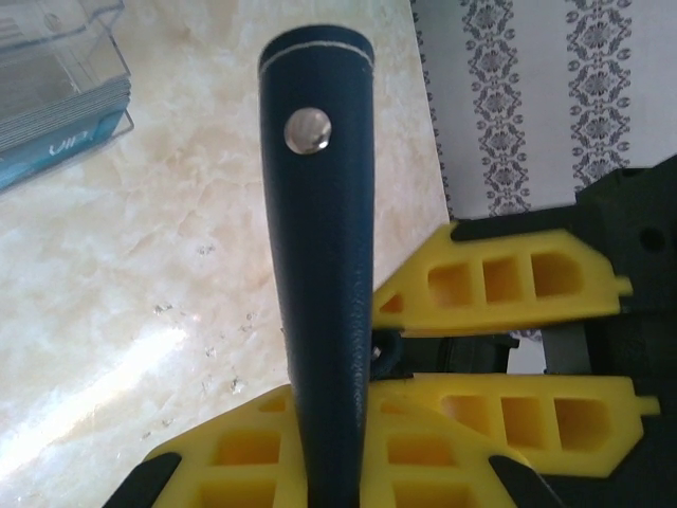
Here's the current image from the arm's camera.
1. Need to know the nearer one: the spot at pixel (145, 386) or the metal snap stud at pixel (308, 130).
the metal snap stud at pixel (308, 130)
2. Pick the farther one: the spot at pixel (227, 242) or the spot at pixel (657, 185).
the spot at pixel (227, 242)
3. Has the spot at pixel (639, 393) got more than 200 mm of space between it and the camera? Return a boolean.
false
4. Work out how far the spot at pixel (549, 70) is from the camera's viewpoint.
approx. 577 mm
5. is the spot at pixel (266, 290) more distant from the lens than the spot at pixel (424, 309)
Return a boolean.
true
